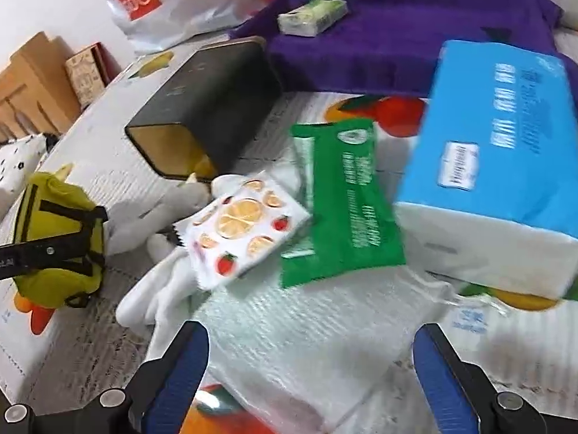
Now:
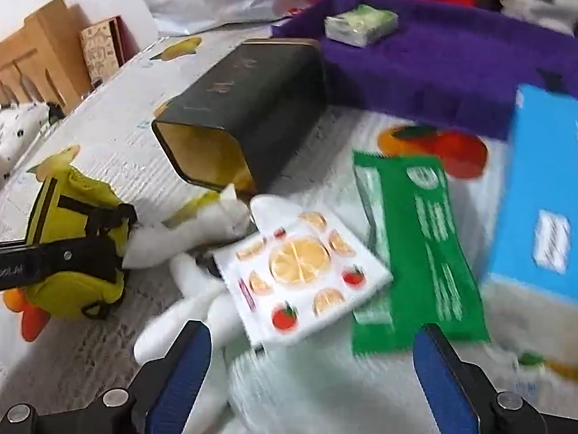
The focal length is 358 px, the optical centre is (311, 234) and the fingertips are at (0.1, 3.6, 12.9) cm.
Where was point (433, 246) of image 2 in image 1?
[356, 191]
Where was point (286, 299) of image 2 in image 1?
[226, 249]
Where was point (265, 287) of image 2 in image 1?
[211, 243]
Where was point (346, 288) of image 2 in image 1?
[275, 232]
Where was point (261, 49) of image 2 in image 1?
[213, 52]
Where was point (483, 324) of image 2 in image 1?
[400, 250]
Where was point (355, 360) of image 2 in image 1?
[286, 293]
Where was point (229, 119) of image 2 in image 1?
[184, 115]
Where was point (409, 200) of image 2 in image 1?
[338, 157]
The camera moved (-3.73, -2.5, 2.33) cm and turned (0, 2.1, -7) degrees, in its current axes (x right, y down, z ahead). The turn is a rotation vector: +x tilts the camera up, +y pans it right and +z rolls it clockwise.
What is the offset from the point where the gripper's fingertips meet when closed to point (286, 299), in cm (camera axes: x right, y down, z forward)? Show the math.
Match in image 1: (226, 249)
Lens distortion: small
Without the rotation = (226, 249) rotated by (0, -2.1, 7) degrees = (211, 238)
Disparity in x = 211 - 286 = -75 px
Pixels from centre = 211 - 311 = -100 px
Depth = (focal length * move right - pixels from centre * move ahead) / disparity = (358 * (-3.73) - (-100) * 2.33) / (-75) = (-1335.34 - (-233)) / (-75) = -1102.34 / (-75) = 14.7 cm
Right of the camera = (x - centre x) * depth / focal length = (286 - 311) * 14.7 / 358 = -1.0 cm
Down from the camera = (y - centre y) * depth / focal length = (299 - 234) * 14.7 / 358 = 2.7 cm
Offset = (right, down, depth) - fingertips = (-1.0, 2.7, 14.7) - (0.1, 3.6, 12.9) = (-1.1, -0.9, 1.8) cm
Would closing now pinch that exact spot? no
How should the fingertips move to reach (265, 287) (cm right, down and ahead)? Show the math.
Match in image 1: (211, 243)
Lens distortion: small
Without the rotation = (211, 243) rotated by (0, -2.1, 7) degrees = (196, 230)
Disparity in x = 196 - 265 = -69 px
Pixels from centre = 196 - 311 = -115 px
Depth = (focal length * move right - pixels from centre * move ahead) / disparity = (358 * (-3.73) - (-115) * 2.33) / (-69) = (-1335.34 - (-267.95)) / (-69) = -1067.39 / (-69) = 15.5 cm
Right of the camera = (x - centre x) * depth / focal length = (265 - 311) * 15.5 / 358 = -2.0 cm
Down from the camera = (y - centre y) * depth / focal length = (287 - 234) * 15.5 / 358 = 2.3 cm
Offset = (right, down, depth) - fingertips = (-2.0, 2.3, 15.5) - (0.1, 3.6, 12.9) = (-2.1, -1.3, 2.6) cm
Would closing now pinch that exact spot? no
